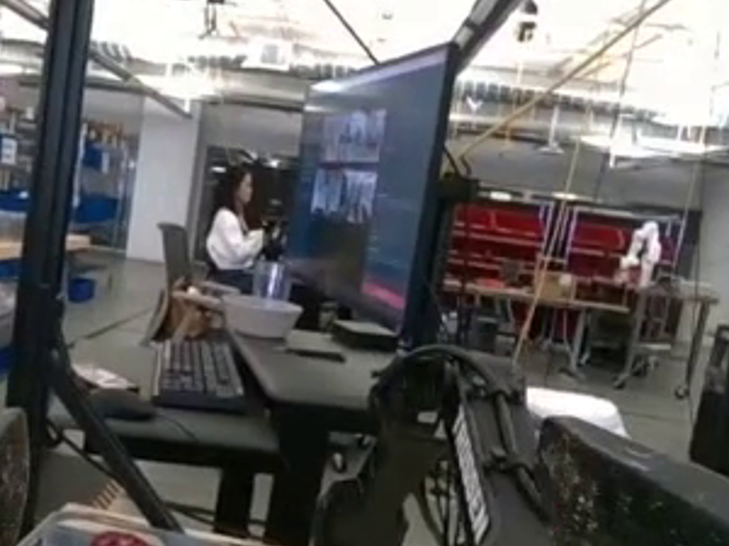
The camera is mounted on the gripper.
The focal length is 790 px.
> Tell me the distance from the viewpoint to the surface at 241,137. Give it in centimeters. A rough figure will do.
501 centimeters.
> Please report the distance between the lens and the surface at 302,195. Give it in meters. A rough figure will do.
1.79 meters.
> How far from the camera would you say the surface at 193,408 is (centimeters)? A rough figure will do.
131 centimeters.
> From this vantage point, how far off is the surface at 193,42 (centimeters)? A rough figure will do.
491 centimeters.
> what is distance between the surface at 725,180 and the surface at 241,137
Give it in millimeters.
3006 millimeters.
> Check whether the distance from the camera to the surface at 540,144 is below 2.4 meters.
No.
